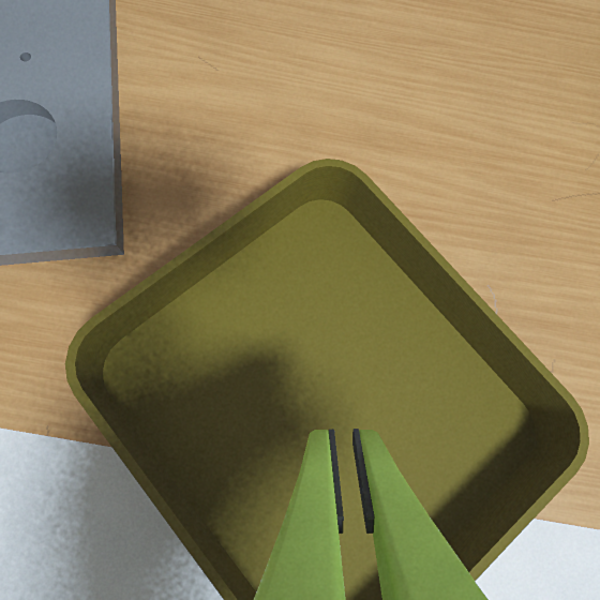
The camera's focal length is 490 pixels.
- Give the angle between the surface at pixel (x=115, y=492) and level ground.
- 0 degrees
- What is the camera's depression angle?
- 75 degrees
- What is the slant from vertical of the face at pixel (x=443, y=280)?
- 0 degrees
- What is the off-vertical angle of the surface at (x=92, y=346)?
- 0 degrees
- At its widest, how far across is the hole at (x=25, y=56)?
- 0.005 meters
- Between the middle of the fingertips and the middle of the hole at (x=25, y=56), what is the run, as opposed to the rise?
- 0.201 meters
